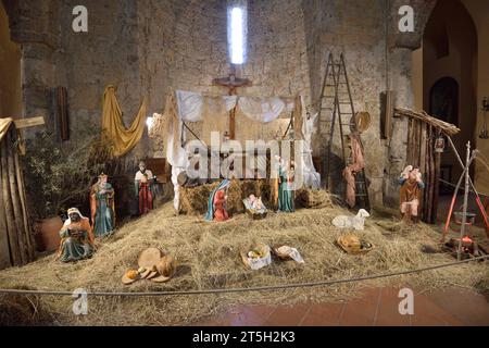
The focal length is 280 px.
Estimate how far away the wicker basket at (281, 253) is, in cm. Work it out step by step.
Endpoints: (272, 251), (290, 251)
Physical span ≈ 30.9 cm
Span in the image = 290 - 272 = 18 px
Distance from the camera = focal length × physical span / span in the image = 280 × 30.9 / 18 = 480.7 cm
